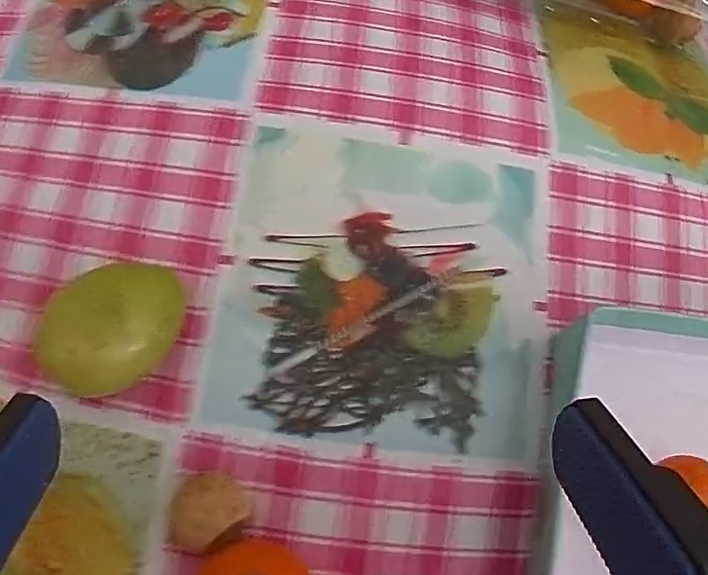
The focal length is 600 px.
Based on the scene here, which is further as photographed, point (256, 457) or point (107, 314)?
point (256, 457)

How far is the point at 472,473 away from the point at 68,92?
0.721ft

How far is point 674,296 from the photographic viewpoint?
22.8cm

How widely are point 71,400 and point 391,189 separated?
0.462ft

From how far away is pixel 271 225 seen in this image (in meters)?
0.217

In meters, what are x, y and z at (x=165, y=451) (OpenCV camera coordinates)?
(-0.061, 0.056, 0.187)

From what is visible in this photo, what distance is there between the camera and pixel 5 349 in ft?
0.621

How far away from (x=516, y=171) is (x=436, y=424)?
105 mm

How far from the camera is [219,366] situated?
19.9cm

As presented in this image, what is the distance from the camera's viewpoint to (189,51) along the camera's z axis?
23.5cm

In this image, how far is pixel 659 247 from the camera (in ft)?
0.759

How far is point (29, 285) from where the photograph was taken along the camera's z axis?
19.8 centimetres

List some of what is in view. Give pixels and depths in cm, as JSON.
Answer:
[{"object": "small brown fruit", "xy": [209, 512], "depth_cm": 16.3}]

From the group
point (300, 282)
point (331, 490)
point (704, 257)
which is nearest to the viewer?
point (331, 490)

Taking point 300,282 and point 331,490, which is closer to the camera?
point 331,490

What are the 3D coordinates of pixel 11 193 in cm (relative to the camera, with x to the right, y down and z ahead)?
(-13.6, -3.5, 20.8)

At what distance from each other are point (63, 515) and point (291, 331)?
0.103m

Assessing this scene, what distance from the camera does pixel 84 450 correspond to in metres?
0.183
